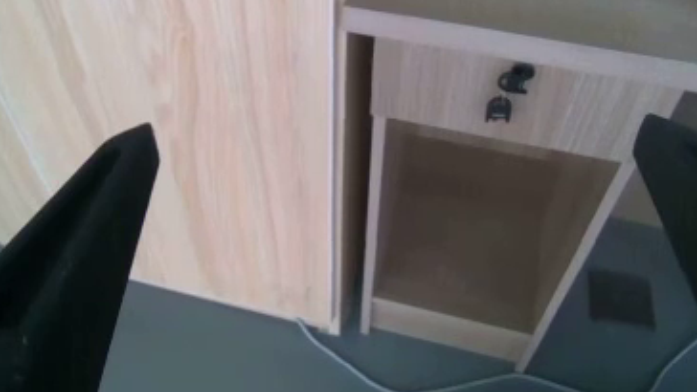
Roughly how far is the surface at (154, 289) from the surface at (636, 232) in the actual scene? 33.0in
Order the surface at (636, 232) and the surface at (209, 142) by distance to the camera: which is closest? the surface at (209, 142)
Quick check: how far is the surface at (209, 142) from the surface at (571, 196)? 18.3in
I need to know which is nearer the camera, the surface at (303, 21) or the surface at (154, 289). the surface at (303, 21)
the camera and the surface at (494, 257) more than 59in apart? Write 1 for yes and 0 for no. 0
